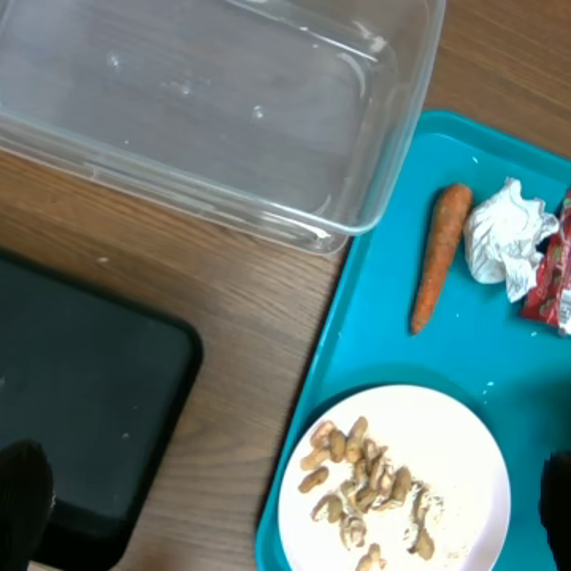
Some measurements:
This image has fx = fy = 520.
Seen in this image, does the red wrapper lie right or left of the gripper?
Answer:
right
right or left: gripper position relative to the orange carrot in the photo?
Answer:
left
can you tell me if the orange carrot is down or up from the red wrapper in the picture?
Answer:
up
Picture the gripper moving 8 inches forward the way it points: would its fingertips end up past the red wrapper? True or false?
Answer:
false
